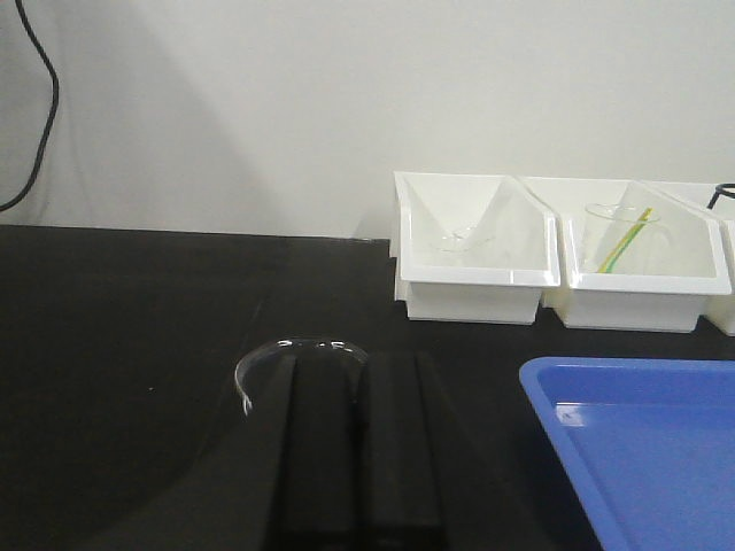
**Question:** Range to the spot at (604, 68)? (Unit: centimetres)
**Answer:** 74.9 centimetres

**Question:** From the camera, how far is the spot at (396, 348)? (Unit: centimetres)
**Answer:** 53.1 centimetres

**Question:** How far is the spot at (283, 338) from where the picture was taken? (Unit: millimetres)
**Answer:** 545 millimetres

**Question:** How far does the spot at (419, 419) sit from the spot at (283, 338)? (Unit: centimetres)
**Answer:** 46.6 centimetres

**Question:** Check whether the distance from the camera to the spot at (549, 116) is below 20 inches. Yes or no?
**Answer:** no

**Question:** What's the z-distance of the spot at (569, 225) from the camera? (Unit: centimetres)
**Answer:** 56.4 centimetres

